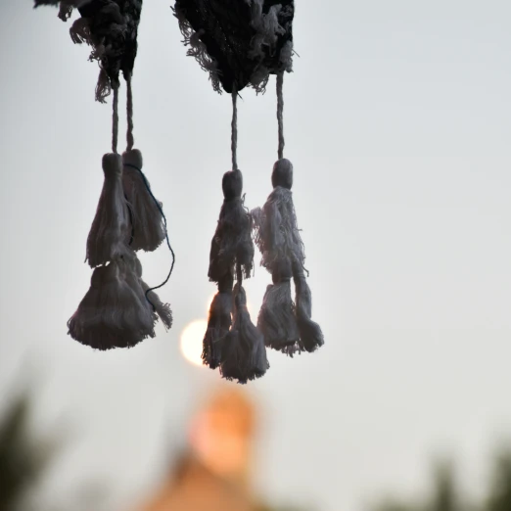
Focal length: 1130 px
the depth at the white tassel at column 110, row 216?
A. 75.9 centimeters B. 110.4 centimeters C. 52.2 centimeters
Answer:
A
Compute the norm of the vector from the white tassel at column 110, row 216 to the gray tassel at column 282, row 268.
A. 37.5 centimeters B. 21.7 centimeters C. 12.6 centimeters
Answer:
C
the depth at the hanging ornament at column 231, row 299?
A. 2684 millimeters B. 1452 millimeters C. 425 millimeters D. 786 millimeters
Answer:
D
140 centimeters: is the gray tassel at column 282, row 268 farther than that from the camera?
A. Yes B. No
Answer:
B
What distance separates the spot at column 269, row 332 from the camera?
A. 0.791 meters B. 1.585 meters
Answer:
A
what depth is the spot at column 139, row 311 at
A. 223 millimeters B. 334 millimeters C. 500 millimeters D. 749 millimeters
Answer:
D
